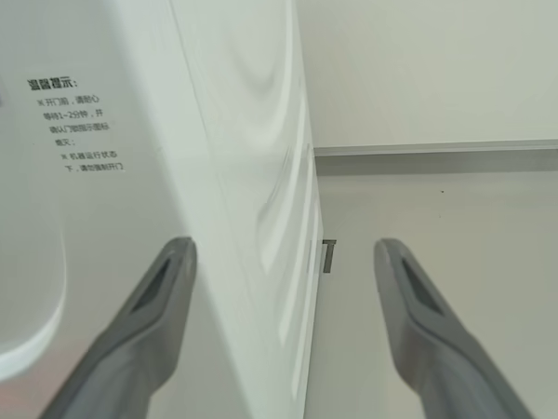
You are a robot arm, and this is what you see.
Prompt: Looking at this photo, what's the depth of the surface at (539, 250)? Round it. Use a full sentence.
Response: In camera coordinates, the surface at (539, 250) has a depth of 0.68 meters.

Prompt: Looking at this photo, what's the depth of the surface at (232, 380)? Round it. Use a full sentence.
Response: In camera coordinates, the surface at (232, 380) has a depth of 0.29 meters.

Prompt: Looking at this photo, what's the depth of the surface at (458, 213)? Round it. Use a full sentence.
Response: In camera coordinates, the surface at (458, 213) has a depth of 0.77 meters.

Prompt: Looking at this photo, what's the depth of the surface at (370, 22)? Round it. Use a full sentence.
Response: In camera coordinates, the surface at (370, 22) has a depth of 0.71 meters.

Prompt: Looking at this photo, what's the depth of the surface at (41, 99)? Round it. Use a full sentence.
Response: In camera coordinates, the surface at (41, 99) has a depth of 0.18 meters.

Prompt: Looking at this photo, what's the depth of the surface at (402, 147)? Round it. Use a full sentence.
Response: In camera coordinates, the surface at (402, 147) has a depth of 0.84 meters.

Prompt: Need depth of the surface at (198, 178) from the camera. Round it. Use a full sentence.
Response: The estimated depth of the surface at (198, 178) from the camera is 0.22 meters.

